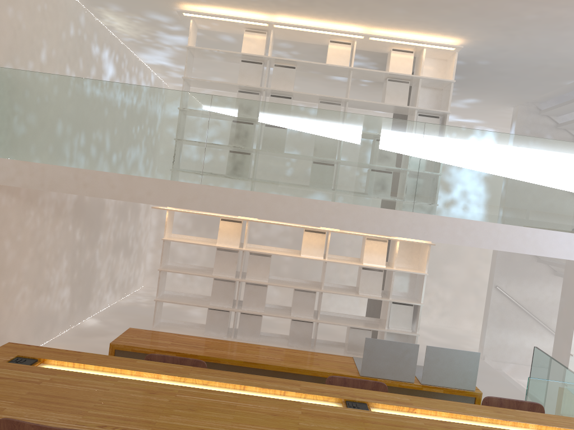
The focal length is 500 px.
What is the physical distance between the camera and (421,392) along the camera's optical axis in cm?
422

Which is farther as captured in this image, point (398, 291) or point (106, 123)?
point (398, 291)

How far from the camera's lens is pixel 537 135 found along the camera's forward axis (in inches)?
294

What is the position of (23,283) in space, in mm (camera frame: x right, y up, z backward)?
(-2703, -698, -5094)

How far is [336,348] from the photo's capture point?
5.54 metres

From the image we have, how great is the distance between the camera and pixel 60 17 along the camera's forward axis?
5.13 meters

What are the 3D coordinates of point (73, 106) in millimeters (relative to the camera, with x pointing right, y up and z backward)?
(-1812, 922, -4224)

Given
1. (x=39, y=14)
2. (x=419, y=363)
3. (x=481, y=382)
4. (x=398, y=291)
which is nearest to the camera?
(x=39, y=14)

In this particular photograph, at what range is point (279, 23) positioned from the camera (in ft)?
16.8

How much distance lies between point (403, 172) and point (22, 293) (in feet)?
13.1

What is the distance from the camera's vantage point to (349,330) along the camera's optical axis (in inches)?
214

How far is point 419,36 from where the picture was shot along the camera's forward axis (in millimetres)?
5181

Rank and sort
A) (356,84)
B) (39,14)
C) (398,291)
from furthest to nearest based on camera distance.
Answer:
(356,84)
(398,291)
(39,14)

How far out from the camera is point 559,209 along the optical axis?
13.8 feet

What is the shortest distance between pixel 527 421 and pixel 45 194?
4.93 metres

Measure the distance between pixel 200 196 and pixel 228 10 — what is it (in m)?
2.23

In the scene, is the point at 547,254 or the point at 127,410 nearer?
the point at 127,410

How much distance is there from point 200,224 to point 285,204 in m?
5.63

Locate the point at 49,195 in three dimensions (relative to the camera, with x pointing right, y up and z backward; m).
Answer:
(-2.58, 0.22, -5.40)

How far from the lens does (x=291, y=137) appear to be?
4.21m

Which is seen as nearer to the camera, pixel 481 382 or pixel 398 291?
pixel 398 291

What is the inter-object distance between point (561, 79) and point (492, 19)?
6.69ft

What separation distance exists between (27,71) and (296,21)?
264cm
